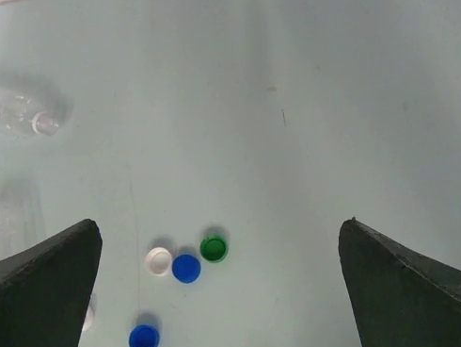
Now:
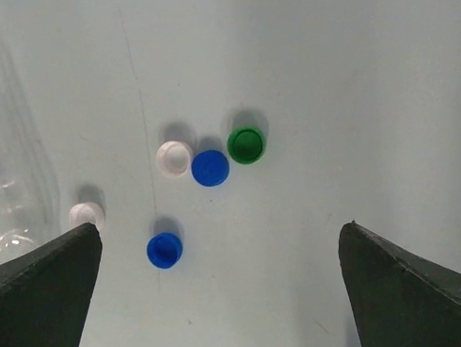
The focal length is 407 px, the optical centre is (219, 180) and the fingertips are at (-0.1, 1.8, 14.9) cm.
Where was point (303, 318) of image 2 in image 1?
out of view
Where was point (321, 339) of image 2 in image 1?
out of view
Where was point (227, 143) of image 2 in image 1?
[199, 249]
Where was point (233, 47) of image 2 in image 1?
[205, 185]
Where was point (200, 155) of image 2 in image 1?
[178, 258]
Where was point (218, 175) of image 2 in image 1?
[192, 273]
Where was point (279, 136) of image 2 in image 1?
[238, 242]
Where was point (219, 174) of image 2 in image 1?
[193, 272]
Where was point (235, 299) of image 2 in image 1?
out of view
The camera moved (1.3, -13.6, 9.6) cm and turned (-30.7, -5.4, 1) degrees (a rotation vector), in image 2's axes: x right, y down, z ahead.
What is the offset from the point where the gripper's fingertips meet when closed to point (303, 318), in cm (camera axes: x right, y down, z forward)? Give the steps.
Same point in image 1: out of view, so can't triangulate
Estimated depth ≈ 33.8 cm
Right of the camera = (x - centre x) * depth / focal length = (303 - 219) * 33.8 / 407 = 7.0 cm
Down from the camera = (y - centre y) * depth / focal length = (318 - 180) * 33.8 / 407 = 11.5 cm
Offset = (right, down, depth) - fingertips = (7.0, 11.5, 33.8) - (-0.1, 1.8, 14.9) = (7.1, 9.7, 18.9) cm
Between the fingers? no
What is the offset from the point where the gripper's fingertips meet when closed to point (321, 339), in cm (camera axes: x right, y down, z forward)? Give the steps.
Same point in image 1: out of view, so can't triangulate
Estimated depth ≈ 33.6 cm
Right of the camera = (x - centre x) * depth / focal length = (321 - 219) * 33.6 / 407 = 8.4 cm
Down from the camera = (y - centre y) * depth / focal length = (339 - 180) * 33.6 / 407 = 13.1 cm
Offset = (right, down, depth) - fingertips = (8.4, 13.1, 33.6) - (-0.1, 1.8, 14.9) = (8.5, 11.3, 18.7) cm
Between the fingers? no
